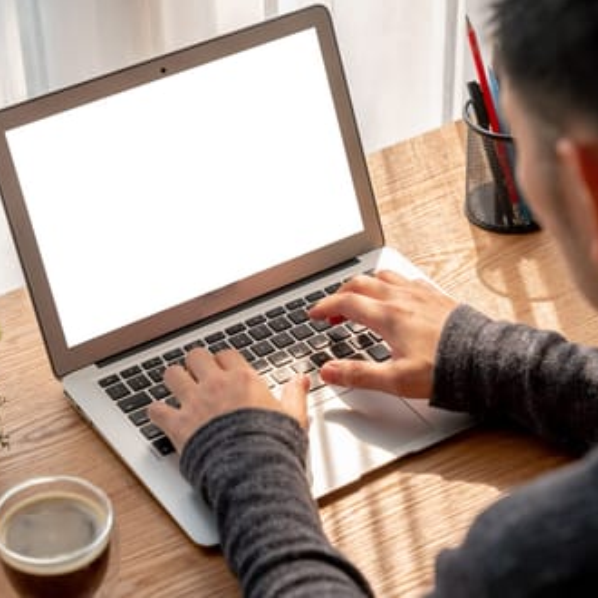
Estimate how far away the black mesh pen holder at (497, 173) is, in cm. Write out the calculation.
Edge pixels: (466, 102), (508, 234)
True size parallel to the image plane ≈ 13.6 cm
Size in pixels = √((508 - 466)² + (234 - 102)²) = 139 px
Focal length ≈ 1390 px
Distance from the camera = focal length × true size / size in pixels = 1390 × 13.6 / 139 = 136.0 cm
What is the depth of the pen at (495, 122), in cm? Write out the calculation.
Edge pixels: (466, 18), (514, 203)
True size parallel to the image plane ≈ 18.4 cm
Size in pixels = √((514 - 466)² + (203 - 18)²) = 191 px
Distance from the camera = focal length × true size / size in pixels = 1390 × 18.4 / 191 = 133.9 cm
